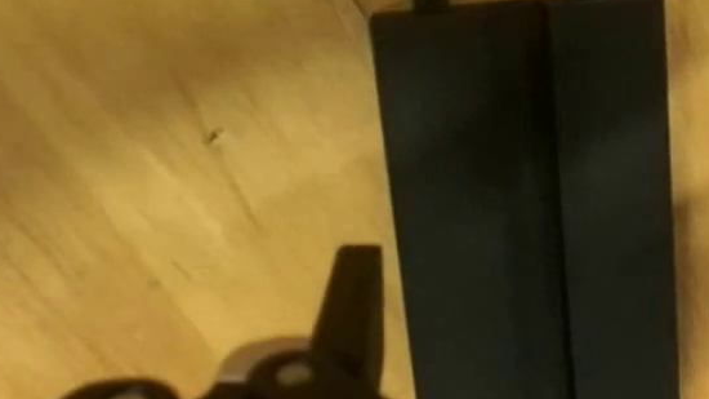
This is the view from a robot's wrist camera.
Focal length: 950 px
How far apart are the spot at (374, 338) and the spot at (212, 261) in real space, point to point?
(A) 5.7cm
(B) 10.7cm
B

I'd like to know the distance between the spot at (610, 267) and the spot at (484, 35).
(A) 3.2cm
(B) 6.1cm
B

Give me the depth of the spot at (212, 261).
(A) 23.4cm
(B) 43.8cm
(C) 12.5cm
A

